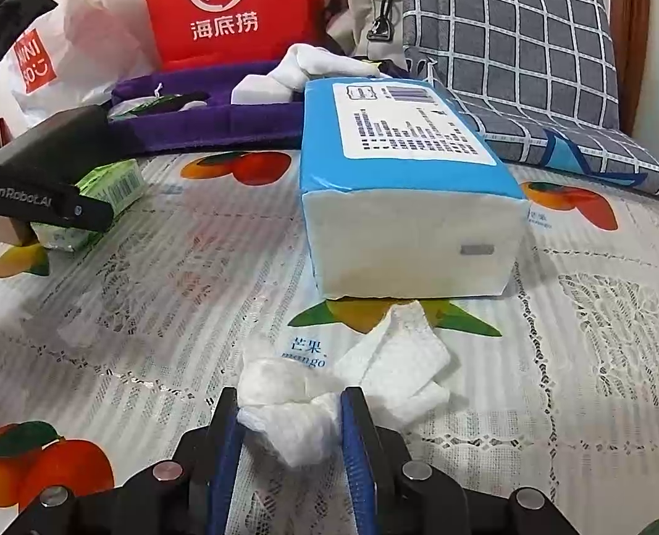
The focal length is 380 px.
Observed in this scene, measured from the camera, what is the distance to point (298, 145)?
28.8 cm

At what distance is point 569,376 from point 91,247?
0.265 meters

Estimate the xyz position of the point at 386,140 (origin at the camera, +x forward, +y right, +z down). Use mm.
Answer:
(155, 25, -54)

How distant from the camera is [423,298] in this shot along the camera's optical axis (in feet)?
0.543

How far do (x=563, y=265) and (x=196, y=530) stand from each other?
0.206 metres

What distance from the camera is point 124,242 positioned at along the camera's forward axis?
0.206 metres

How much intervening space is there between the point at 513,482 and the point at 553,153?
0.258m

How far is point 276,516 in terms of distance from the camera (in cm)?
9.7

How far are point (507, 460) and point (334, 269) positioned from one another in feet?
0.322

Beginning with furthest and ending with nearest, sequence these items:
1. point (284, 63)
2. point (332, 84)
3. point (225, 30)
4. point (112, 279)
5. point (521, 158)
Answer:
point (225, 30) > point (284, 63) > point (521, 158) > point (332, 84) > point (112, 279)

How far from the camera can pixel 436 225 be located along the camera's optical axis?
0.458 feet

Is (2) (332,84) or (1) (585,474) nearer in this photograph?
(1) (585,474)

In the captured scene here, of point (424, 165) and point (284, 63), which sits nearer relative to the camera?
point (424, 165)

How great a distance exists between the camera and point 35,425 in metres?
0.113

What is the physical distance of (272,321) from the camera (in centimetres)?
15.6

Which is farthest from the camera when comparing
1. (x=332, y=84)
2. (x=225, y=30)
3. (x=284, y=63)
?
(x=225, y=30)

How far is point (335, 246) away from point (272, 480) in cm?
8.7

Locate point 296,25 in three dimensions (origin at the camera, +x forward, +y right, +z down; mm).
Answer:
(414, -34, -310)

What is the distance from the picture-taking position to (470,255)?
0.489 ft

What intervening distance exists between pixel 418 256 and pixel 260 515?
111 millimetres

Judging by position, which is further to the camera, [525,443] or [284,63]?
[284,63]

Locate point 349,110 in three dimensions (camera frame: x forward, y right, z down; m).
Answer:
(0.185, 0.011, -0.081)

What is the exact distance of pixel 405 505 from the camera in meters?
0.066
